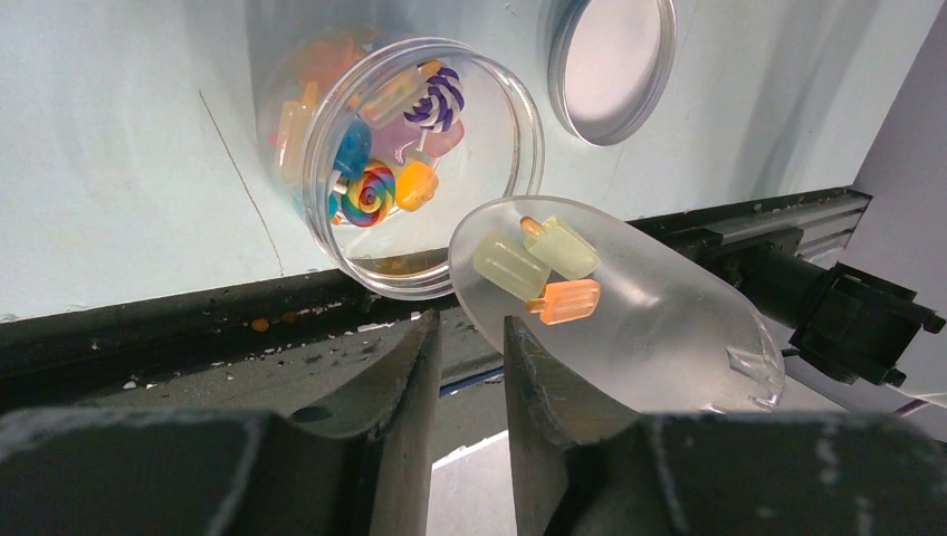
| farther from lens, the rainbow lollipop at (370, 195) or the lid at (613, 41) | the lid |
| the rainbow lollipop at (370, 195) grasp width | 2.6 cm |
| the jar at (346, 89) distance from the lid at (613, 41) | 17.5 cm |
